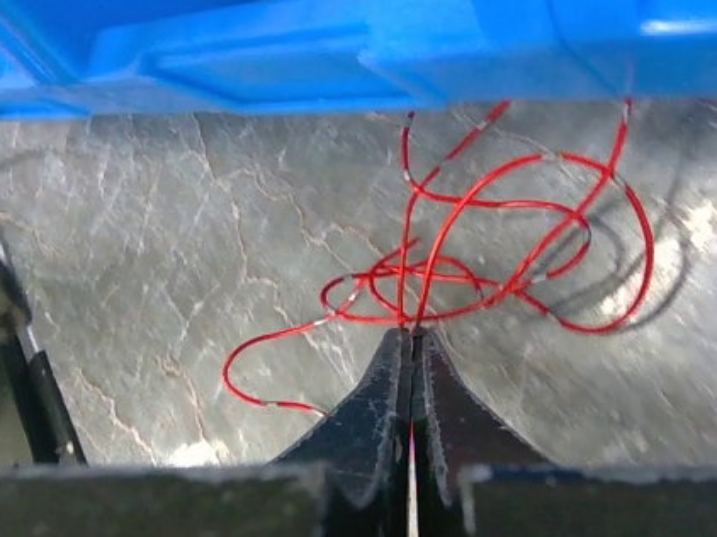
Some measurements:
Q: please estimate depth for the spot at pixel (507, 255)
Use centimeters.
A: 16.3 cm
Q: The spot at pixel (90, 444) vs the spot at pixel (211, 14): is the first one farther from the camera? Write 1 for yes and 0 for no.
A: 1
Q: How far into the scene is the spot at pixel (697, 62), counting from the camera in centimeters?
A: 9.7 cm
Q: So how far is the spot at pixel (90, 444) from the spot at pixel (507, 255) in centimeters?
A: 19.3 cm
